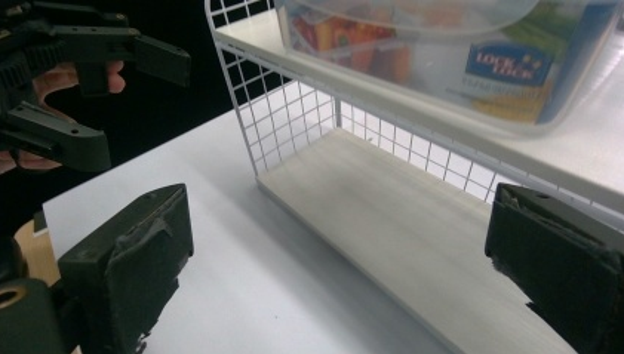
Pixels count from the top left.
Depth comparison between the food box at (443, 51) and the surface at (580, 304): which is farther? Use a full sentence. Of the food box at (443, 51) and the surface at (580, 304), the one farther from the camera is the food box at (443, 51).
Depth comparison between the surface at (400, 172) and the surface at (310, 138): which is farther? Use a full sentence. Of the surface at (400, 172) and the surface at (310, 138), the one farther from the camera is the surface at (310, 138).
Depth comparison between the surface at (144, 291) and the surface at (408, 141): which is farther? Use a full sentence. Of the surface at (144, 291) and the surface at (408, 141), the one farther from the camera is the surface at (408, 141).
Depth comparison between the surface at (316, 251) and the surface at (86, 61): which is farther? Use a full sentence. Of the surface at (316, 251) and the surface at (86, 61), the one farther from the camera is the surface at (316, 251).
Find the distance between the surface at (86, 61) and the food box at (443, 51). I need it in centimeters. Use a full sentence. A string stretched from the surface at (86, 61) to the food box at (443, 51) would measure 21.7 centimetres.
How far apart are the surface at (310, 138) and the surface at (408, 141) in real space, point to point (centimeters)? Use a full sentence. The distance from the surface at (310, 138) to the surface at (408, 141) is 14.4 centimetres.
